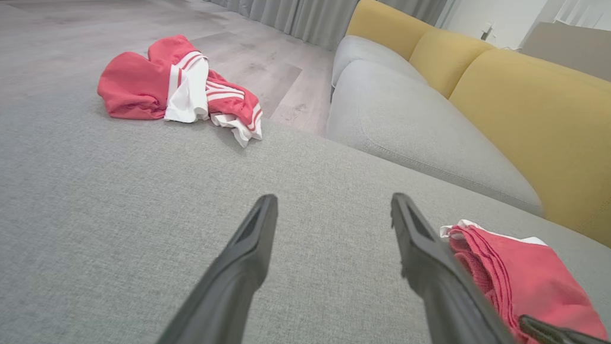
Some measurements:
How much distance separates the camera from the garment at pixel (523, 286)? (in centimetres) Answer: The garment at pixel (523, 286) sits about 23.3cm away.
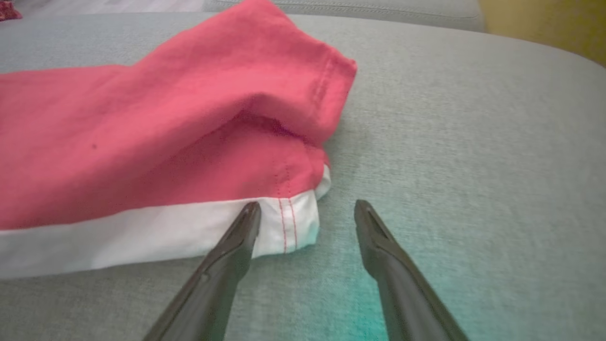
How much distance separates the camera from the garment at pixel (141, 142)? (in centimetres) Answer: The garment at pixel (141, 142) sits about 8.3cm away.
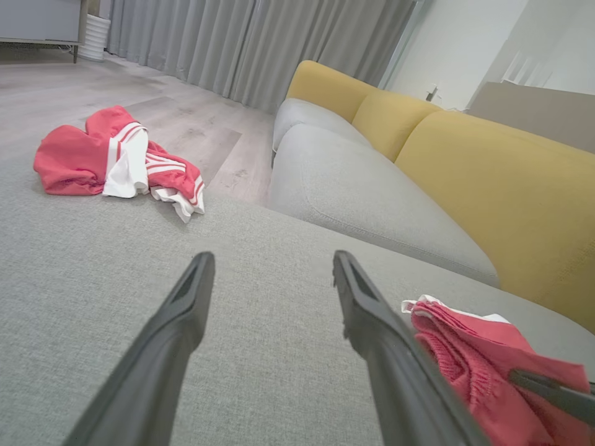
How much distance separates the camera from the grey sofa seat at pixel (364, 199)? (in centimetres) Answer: The grey sofa seat at pixel (364, 199) sits about 76.8cm away.
